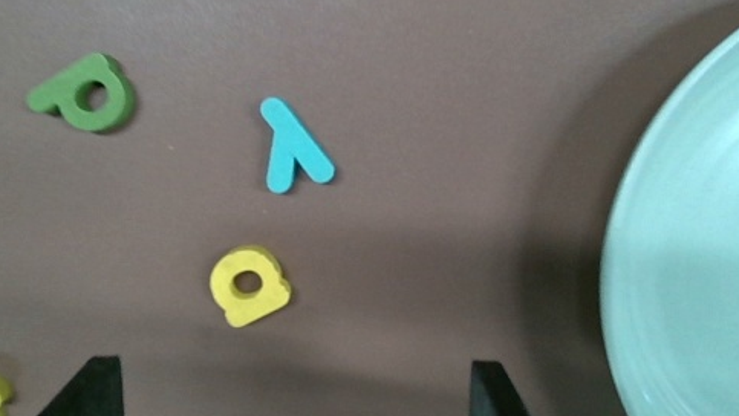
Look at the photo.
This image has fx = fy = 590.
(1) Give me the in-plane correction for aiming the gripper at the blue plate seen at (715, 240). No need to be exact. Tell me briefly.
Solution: Jog 6 inches to the right and 1 inch up.
